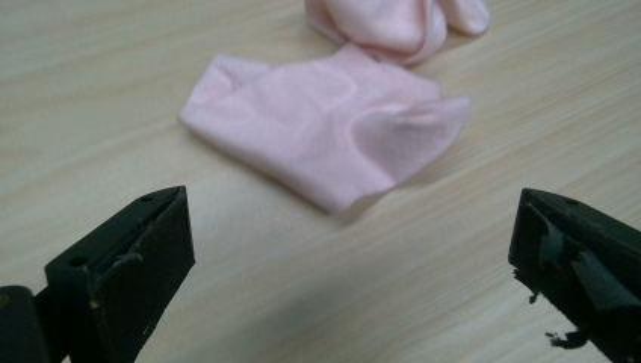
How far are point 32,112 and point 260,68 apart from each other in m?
0.124

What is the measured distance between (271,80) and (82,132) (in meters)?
0.103

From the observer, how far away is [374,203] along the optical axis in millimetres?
163

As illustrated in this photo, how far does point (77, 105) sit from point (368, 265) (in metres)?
0.175

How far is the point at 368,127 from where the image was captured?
164 millimetres

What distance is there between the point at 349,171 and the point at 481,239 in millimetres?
71

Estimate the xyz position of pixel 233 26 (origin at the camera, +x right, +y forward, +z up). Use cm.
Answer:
(-5.4, 20.3, 9.6)

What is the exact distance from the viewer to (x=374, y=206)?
16.2cm

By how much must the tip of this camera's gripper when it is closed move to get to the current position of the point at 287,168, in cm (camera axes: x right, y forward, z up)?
(-2.5, 4.4, 1.4)

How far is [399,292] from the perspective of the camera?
147 millimetres

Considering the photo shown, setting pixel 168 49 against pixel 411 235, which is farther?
pixel 168 49

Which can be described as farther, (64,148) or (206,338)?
(64,148)

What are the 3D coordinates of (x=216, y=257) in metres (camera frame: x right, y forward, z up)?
(-0.047, 0.149, -0.035)

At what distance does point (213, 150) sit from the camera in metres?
0.170

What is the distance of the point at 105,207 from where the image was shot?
0.156 meters

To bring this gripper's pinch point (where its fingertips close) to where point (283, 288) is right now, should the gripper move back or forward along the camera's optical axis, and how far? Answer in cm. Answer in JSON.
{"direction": "forward", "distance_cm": 3.2}

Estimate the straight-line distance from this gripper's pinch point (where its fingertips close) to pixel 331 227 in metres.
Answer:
0.046

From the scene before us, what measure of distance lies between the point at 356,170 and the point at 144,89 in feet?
0.414

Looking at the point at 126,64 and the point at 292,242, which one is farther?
the point at 126,64

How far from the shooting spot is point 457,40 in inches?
8.18

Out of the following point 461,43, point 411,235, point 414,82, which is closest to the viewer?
point 411,235

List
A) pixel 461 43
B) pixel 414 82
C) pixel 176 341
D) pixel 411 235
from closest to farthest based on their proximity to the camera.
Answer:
pixel 176 341 → pixel 411 235 → pixel 414 82 → pixel 461 43

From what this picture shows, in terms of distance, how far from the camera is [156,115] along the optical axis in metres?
0.177

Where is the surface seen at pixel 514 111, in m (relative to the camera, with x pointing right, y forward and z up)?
(0.112, 0.188, 0.041)

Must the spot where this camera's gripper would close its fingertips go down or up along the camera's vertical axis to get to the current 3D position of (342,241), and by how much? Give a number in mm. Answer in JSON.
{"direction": "down", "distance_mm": 21}

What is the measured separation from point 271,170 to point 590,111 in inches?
7.41

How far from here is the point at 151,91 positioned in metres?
0.182
